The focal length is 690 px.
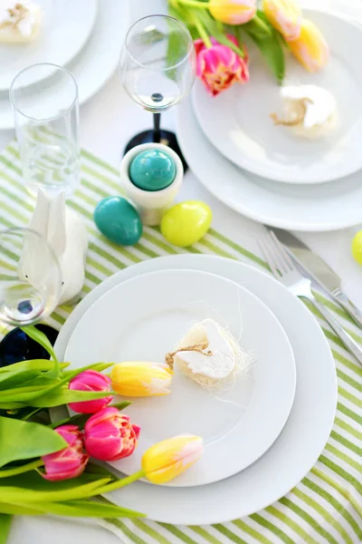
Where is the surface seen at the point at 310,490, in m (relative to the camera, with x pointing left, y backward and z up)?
(-0.16, -0.83, -0.26)

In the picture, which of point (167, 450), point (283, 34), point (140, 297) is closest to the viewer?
point (167, 450)

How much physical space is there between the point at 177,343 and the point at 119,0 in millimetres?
601

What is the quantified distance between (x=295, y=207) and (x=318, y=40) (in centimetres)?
27

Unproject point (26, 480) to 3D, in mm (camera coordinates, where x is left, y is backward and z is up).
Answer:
(168, -755, -226)

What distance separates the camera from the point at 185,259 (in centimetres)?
94

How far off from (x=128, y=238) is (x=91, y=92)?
26cm

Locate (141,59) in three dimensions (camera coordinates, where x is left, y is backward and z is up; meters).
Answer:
(0.06, -1.00, 0.31)

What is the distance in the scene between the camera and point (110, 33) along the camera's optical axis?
1112mm

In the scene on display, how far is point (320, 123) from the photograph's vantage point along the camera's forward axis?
40.0 inches

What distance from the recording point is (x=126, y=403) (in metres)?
0.80

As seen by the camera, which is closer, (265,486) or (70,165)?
(265,486)

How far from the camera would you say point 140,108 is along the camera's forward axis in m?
1.04

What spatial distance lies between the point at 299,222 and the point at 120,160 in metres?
0.29

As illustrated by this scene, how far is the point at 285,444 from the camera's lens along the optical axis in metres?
0.82

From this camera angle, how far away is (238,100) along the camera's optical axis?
3.53ft

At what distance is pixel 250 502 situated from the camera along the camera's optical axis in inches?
30.9

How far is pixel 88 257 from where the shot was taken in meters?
0.98

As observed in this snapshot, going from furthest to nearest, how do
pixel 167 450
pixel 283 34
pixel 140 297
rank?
pixel 283 34, pixel 140 297, pixel 167 450

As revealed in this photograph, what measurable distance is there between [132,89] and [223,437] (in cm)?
48

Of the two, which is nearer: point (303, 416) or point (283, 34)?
point (303, 416)

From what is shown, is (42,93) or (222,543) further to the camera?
(42,93)

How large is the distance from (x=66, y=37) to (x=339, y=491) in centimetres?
78
